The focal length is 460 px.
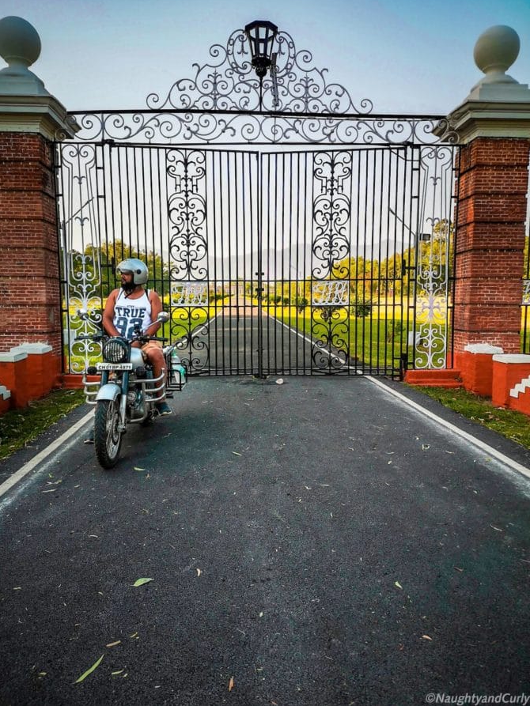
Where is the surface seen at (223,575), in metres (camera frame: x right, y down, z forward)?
(-0.26, 1.39, 2.90)

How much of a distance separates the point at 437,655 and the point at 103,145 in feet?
29.6

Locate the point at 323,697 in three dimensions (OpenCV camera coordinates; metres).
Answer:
(0.25, 1.50, 2.01)

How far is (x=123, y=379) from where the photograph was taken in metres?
4.96

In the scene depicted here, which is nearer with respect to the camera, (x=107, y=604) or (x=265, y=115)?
(x=107, y=604)

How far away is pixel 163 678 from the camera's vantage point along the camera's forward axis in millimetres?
2109

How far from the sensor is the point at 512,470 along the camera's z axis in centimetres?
466

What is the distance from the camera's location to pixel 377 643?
232 centimetres

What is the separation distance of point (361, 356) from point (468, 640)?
11927mm

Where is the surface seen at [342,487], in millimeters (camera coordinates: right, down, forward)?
(712, 1230, 4221)

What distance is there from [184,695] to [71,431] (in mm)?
4583

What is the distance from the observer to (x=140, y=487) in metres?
4.23

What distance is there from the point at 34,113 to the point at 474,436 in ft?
27.9

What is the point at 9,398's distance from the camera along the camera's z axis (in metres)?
7.04

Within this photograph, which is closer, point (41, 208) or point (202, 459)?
point (202, 459)

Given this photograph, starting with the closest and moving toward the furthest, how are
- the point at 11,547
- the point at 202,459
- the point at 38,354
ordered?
the point at 11,547 → the point at 202,459 → the point at 38,354

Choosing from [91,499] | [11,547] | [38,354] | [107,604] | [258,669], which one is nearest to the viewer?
[258,669]

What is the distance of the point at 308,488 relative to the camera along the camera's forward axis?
419 cm

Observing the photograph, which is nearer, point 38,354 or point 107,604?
point 107,604

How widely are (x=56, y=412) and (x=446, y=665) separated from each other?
6.24 m

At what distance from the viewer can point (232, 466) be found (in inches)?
187

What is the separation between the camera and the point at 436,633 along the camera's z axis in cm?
238

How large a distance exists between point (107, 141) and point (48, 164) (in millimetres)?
1125
